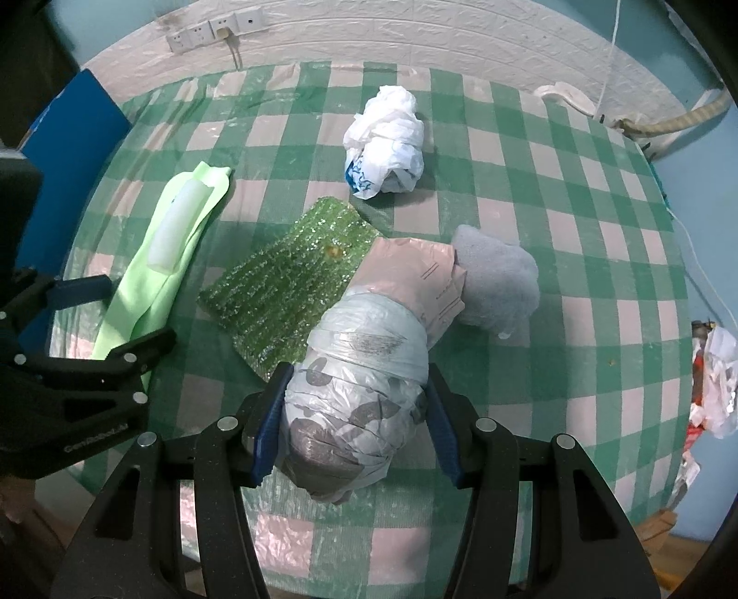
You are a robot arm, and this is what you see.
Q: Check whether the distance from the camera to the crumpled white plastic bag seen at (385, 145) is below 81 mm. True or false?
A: false
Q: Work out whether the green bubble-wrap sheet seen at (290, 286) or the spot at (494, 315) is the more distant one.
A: It's the green bubble-wrap sheet seen at (290, 286).
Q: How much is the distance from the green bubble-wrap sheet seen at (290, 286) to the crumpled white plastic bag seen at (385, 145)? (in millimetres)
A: That's roughly 94 mm.
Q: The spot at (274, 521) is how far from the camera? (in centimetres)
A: 11.2 cm.
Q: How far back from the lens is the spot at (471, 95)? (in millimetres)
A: Maybe 190 mm.
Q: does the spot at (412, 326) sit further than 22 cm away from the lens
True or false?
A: false
